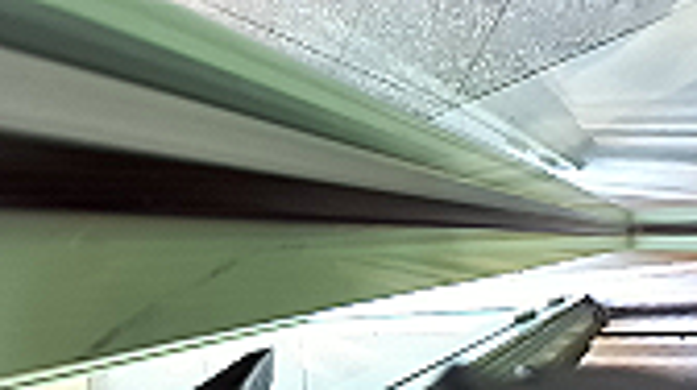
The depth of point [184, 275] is 13.0 centimetres.
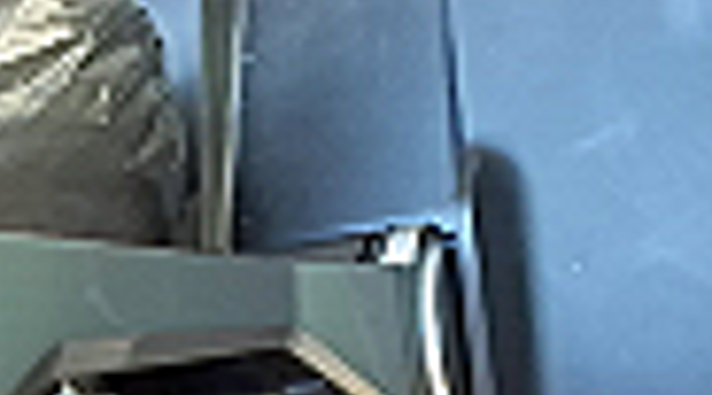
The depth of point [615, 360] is 36.3 centimetres.
